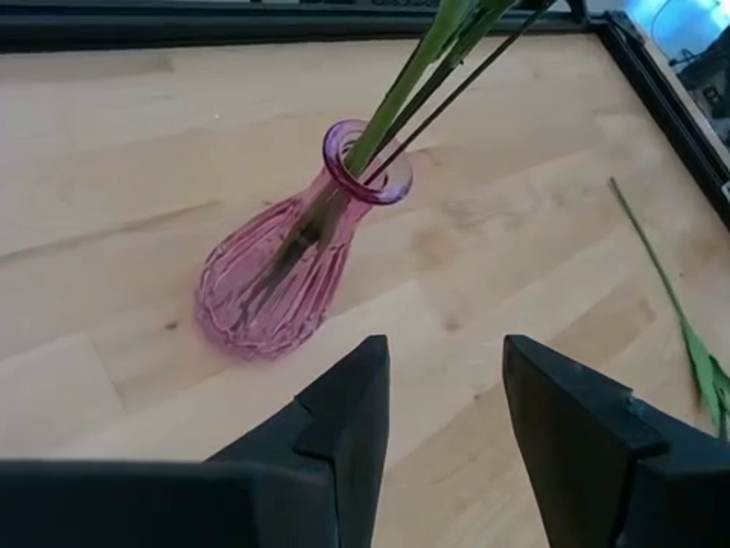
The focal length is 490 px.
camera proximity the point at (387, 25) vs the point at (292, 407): the point at (292, 407)
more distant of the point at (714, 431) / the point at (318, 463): the point at (714, 431)
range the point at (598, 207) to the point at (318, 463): 52.3 centimetres
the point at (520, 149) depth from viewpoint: 47.7 centimetres
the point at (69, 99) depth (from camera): 28.8 centimetres
